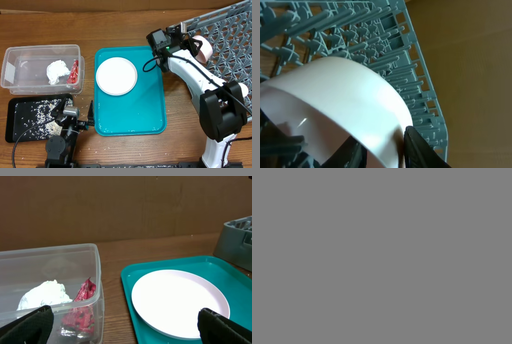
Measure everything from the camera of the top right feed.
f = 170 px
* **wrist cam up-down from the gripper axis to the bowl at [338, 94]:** Up: 2.9 centimetres
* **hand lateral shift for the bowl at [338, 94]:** Left: 2.1 centimetres
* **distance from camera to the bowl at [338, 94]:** 7.8 centimetres
